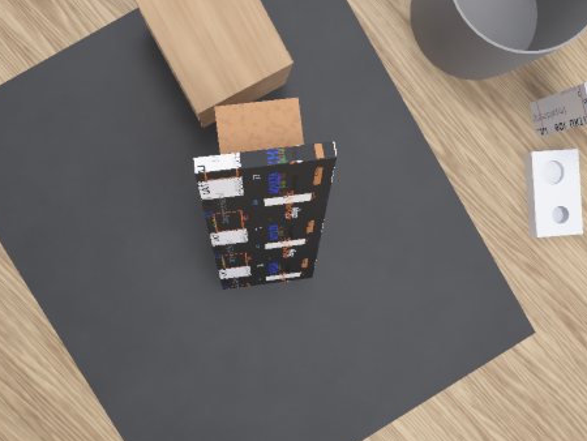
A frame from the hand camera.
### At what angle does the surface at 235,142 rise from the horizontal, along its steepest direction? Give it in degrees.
0

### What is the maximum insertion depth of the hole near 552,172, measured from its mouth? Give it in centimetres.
0.6

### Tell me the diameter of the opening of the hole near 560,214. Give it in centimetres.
1.5

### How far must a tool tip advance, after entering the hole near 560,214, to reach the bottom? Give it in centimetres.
1.0

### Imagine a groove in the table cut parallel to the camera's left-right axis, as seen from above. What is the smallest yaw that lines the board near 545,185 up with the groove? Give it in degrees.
86

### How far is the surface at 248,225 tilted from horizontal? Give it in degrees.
66

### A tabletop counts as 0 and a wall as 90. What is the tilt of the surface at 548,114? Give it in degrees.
90

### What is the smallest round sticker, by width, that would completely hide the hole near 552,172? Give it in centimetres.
2.0

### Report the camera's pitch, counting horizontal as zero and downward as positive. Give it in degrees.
85

